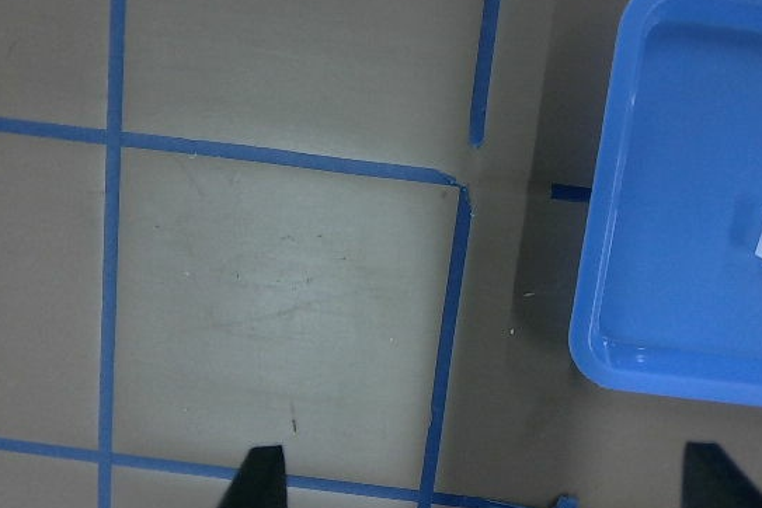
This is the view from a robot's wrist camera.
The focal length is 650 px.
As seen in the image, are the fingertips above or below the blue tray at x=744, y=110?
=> below
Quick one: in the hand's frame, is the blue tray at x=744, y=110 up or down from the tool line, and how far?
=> up by 3.9 inches
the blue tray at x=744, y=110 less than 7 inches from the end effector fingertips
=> no
